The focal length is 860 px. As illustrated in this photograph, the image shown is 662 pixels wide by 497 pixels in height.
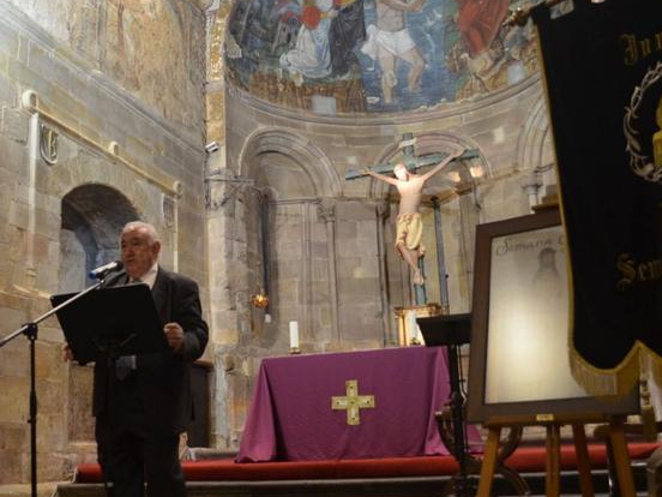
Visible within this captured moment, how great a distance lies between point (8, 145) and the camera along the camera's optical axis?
827 centimetres

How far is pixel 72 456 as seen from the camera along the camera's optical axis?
336 inches

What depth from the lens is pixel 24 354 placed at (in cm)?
800

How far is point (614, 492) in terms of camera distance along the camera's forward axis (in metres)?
4.11

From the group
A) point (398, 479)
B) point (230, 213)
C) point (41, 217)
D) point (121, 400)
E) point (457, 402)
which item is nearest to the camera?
point (121, 400)

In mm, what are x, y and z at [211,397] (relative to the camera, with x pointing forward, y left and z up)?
(11821, 1654, -2070)

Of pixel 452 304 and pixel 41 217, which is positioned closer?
pixel 41 217

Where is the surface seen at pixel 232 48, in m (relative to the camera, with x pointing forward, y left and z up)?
(13.56, 1.56, 3.15)

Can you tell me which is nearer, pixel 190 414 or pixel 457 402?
pixel 190 414

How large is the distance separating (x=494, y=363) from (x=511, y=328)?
0.54 ft

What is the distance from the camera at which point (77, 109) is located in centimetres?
952

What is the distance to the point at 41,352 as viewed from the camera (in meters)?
8.36

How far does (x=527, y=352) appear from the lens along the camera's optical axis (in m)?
3.64

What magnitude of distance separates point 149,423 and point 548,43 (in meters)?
2.28

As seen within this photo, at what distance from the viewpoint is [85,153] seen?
9.58 meters

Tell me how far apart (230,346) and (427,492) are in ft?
19.6

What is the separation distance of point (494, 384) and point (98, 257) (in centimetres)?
800

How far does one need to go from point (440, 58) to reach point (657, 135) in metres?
11.7

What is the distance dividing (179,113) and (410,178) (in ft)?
11.6

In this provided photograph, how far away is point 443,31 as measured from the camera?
47.5ft

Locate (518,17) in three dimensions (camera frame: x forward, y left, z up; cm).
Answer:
(380, -81, 100)

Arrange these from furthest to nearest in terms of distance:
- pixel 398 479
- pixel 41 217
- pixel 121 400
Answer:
pixel 41 217, pixel 398 479, pixel 121 400
